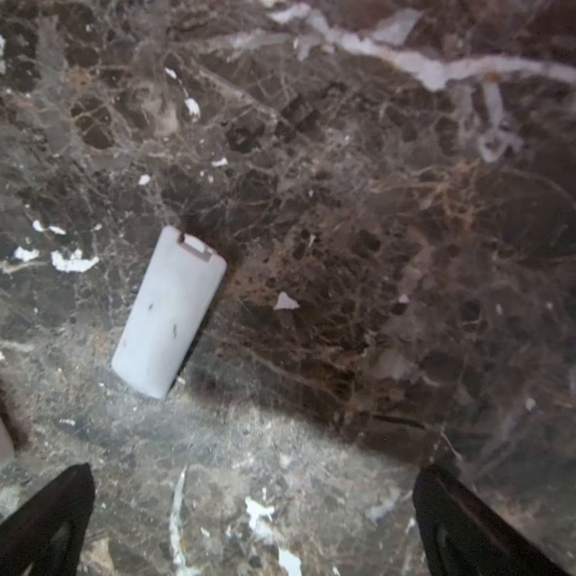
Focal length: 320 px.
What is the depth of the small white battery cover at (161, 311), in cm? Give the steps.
Physical span: about 2.5 cm
Edge pixels: (135, 300), (199, 328)
Span in the image = sqrt((199 - 135)^2 + (328 - 300)^2) = 70 px
Distance from the camera = focal length * physical span / span in the image = 320 * 2.5 / 70 = 11.4 cm
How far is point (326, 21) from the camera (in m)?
0.098
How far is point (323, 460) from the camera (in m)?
0.120
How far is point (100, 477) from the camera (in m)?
0.143
